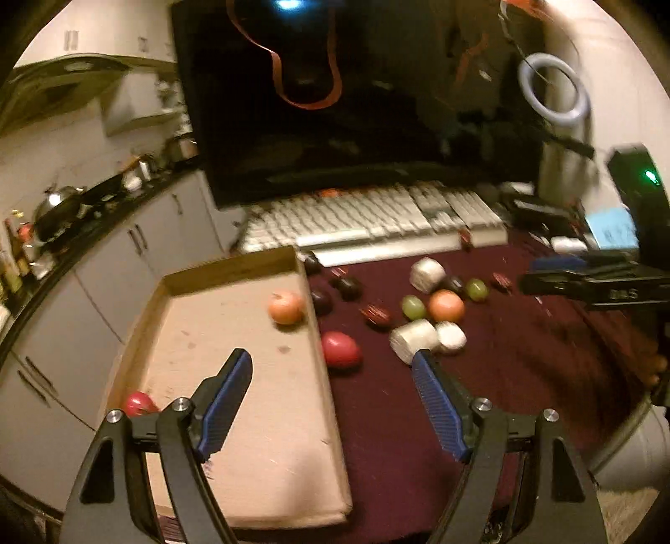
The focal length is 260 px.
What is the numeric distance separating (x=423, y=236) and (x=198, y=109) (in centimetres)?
42.1

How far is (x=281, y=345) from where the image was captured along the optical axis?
23.8 cm

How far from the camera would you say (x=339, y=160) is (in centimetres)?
41.2

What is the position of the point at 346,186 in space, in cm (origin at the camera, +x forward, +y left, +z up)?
(44.6, -2.7, 17.6)

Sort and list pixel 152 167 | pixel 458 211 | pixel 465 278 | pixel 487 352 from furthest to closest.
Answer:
pixel 152 167 > pixel 458 211 > pixel 465 278 > pixel 487 352

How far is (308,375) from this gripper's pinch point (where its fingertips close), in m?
0.09

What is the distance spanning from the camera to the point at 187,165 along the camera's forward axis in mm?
1364

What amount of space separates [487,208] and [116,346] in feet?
3.92

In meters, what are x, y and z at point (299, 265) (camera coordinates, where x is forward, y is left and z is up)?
(0.298, 0.037, 0.020)

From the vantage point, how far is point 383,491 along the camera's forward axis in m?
0.13

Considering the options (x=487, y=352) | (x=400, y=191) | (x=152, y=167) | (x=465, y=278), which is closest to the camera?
(x=487, y=352)

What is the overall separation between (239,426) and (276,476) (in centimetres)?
5.2

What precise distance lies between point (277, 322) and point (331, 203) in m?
0.24

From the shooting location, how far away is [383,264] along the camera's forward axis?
33.4 centimetres

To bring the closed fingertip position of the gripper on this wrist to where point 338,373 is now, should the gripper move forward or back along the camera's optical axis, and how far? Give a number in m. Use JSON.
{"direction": "forward", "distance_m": 0.082}

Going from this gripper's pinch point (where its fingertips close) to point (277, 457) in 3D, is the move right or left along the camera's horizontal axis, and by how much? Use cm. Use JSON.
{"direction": "left", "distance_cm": 3.9}

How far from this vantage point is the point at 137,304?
2.825 feet

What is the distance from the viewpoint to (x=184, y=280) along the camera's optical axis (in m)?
0.32

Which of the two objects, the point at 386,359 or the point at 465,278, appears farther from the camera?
the point at 465,278

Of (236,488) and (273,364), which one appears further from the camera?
(273,364)

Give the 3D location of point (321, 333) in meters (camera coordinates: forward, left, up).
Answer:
(0.252, 0.010, -0.050)

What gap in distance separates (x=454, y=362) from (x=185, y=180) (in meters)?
1.63

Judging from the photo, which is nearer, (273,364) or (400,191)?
(273,364)

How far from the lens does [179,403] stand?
0.07 metres

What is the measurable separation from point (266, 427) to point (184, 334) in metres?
0.16

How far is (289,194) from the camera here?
44.5 cm

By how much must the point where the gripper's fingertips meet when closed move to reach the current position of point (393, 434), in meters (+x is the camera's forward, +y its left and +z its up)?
(0.032, -0.046, -0.076)
